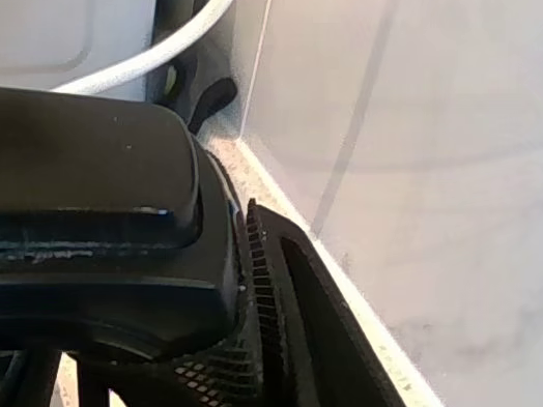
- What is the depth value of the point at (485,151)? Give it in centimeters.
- 24.7 cm
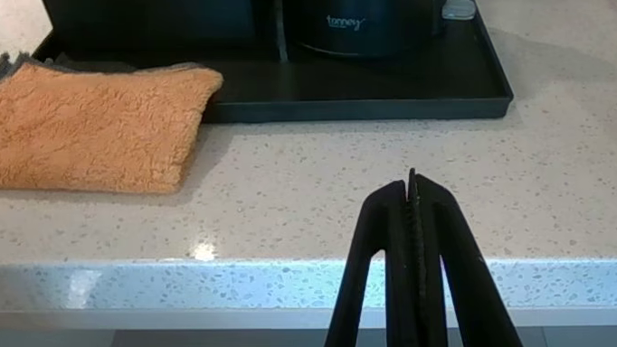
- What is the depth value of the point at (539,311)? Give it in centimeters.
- 31.8 cm
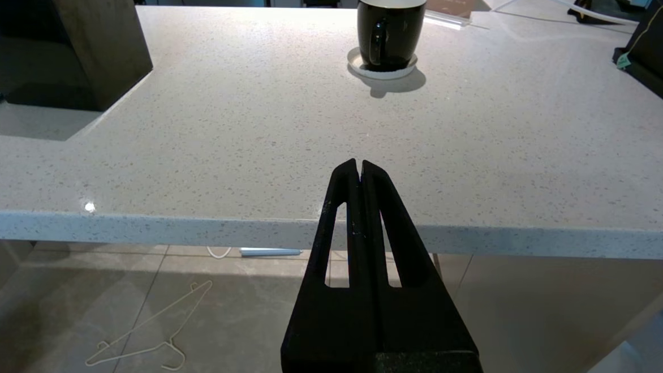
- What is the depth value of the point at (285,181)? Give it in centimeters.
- 36.0 cm
